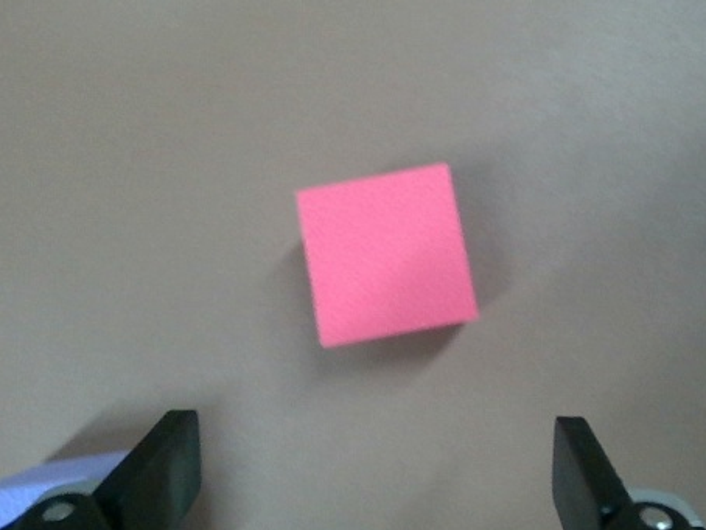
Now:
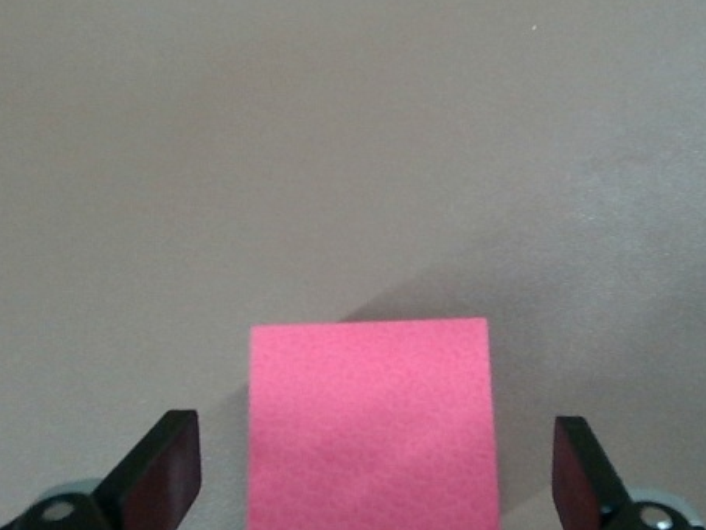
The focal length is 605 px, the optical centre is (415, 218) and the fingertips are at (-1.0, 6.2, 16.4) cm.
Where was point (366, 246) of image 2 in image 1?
[358, 138]
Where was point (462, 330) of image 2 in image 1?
[429, 174]
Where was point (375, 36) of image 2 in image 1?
out of view
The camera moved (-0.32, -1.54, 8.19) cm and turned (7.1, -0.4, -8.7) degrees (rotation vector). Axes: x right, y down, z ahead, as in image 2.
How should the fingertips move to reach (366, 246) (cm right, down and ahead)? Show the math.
In image 1: (358, 138)
Lens distortion: small
Corrected for the turn = (358, 138) rotated by (-7.1, 0.4, 8.7) degrees = (370, 206)
Parallax in y = 206 - 246 = -40 px
Pixels from centre = 206 - 218 = -12 px
Depth = (focal length × move down - pixels from centre × move ahead) / parallax = (605 × (-1.54) - (-12) × 8.19) / (-40) = (-931.7 - (-98.28)) / (-40) = -833.42 / (-40) = 20.8 cm
Right of the camera = (x - centre x) × depth / focal length = (366 - 415) × 20.8 / 605 = -1.7 cm
Down from the camera = (y - centre y) × depth / focal length = (246 - 218) × 20.8 / 605 = 1.0 cm
From the fingertips = (right, down, depth) - fingertips = (-1.7, 1.0, 20.8) - (-1.0, 6.2, 16.4) = (-0.7, -5.2, 4.4) cm
Between the fingers? no
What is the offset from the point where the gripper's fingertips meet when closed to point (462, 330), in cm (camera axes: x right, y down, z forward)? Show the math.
In image 1: (429, 174)
Lens distortion: small
Corrected for the turn = (429, 174) rotated by (-7.1, 0.4, 8.7) degrees = (434, 252)
Parallax in y = 252 - 330 = -78 px
Pixels from centre = 252 - 218 = 34 px
Depth = (focal length × move down - pixels from centre × move ahead) / parallax = (605 × (-1.54) - 34 × 8.19) / (-78) = (-931.7 - 278.46) / (-78) = -1210.16 / (-78) = 15.5 cm
Right of the camera = (x - centre x) × depth / focal length = (462 - 415) × 15.5 / 605 = 1.2 cm
Down from the camera = (y - centre y) × depth / focal length = (330 - 218) × 15.5 / 605 = 2.9 cm
From the fingertips = (right, down, depth) - fingertips = (1.2, 2.9, 15.5) - (-1.0, 6.2, 16.4) = (2.2, -3.3, -0.9) cm
Between the fingers? no
